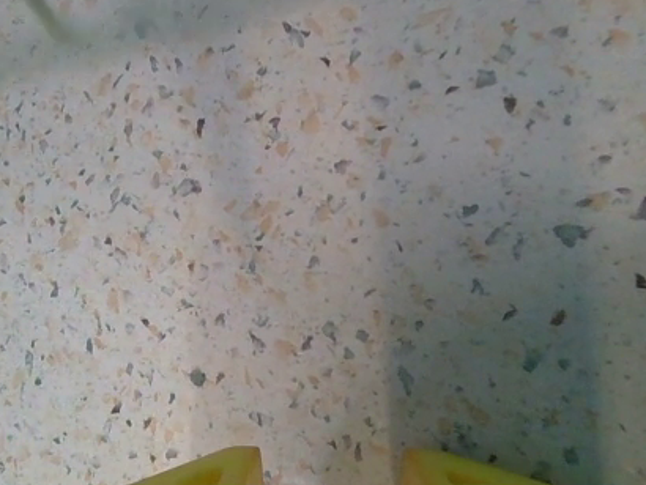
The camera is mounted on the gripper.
Input: The surface at [164, 22] is how far from the surface at [574, 243]?
Output: 0.093 m
Input: How far back from the lens is the surface at [164, 22]?
Output: 0.129 m
Input: Estimate the real-world distance between the surface at [525, 90] and the surface at [462, 5].
Output: 0.018 m
Input: Estimate depth: the surface at [555, 370].
Output: 0.085 m
Input: Range to the surface at [525, 90]?
Output: 0.090 m
